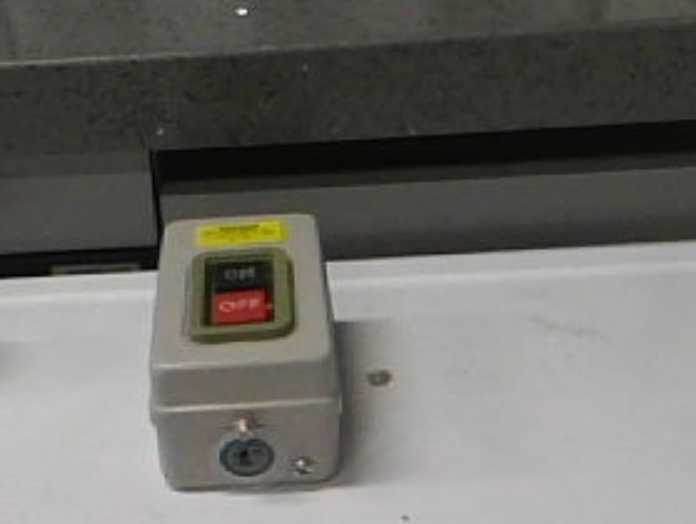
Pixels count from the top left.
- farther object (point x=36, y=220 | point x=145, y=447): point x=36, y=220
- farther object (point x=652, y=517 | point x=58, y=373): point x=58, y=373
- farther object (point x=91, y=173 | point x=26, y=482): point x=91, y=173
- point x=338, y=437 camera range: 38 cm
- Euclidean point x=652, y=517–point x=338, y=437: 10 cm
- dist point x=145, y=447 to point x=36, y=220: 15 cm
